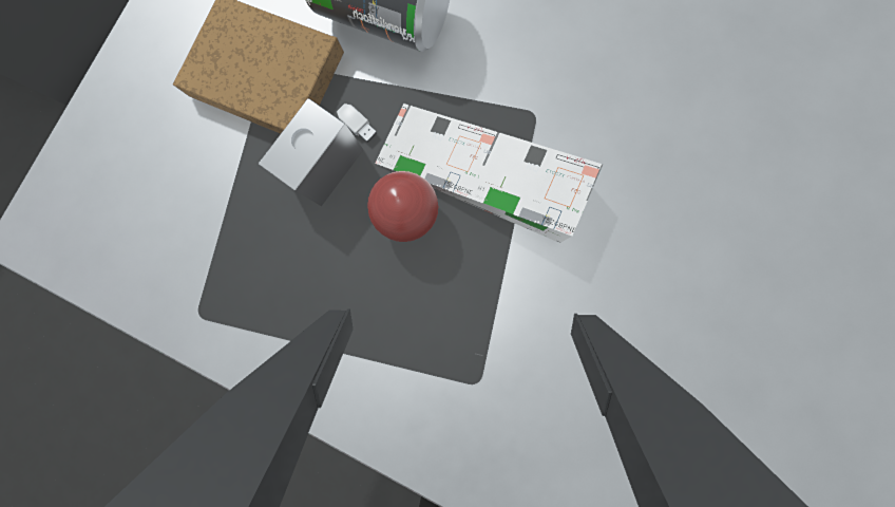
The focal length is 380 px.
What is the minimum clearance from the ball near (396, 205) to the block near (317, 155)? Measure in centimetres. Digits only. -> 4.1
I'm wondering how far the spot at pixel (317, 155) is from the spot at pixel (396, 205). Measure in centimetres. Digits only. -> 7.4
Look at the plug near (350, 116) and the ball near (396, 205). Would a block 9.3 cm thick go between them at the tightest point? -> no
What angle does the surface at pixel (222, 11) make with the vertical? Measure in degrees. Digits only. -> 90
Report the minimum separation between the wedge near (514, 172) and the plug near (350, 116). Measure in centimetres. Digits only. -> 1.0
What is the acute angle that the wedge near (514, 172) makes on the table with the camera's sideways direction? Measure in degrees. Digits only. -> 24
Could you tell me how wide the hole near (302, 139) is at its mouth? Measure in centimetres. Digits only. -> 1.8
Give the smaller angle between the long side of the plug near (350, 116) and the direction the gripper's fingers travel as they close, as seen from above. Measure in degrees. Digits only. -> 43
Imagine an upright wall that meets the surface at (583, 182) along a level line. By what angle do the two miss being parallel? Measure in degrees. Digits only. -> 78
